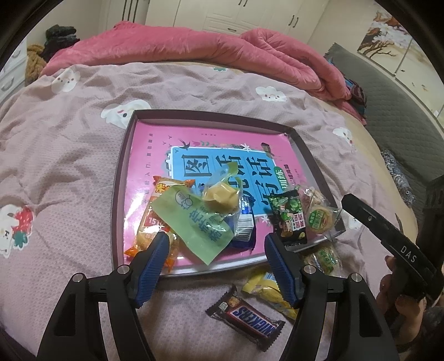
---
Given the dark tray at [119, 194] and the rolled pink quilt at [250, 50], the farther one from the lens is the rolled pink quilt.
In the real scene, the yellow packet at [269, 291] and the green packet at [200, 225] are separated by 101 millimeters, point to point.
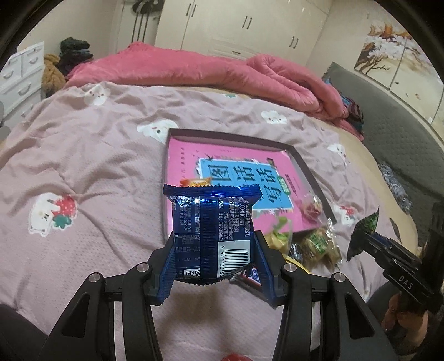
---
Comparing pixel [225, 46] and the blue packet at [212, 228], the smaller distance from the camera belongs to the blue packet at [212, 228].
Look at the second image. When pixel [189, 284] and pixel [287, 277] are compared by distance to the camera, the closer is pixel [287, 277].
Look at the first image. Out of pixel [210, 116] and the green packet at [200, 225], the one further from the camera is pixel [210, 116].
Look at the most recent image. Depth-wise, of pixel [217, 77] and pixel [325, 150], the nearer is pixel [325, 150].
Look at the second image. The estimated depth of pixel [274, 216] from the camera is 275 millimeters.
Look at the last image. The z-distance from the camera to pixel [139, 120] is 329 millimeters.
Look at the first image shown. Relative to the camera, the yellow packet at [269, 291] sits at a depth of 149 millimeters.
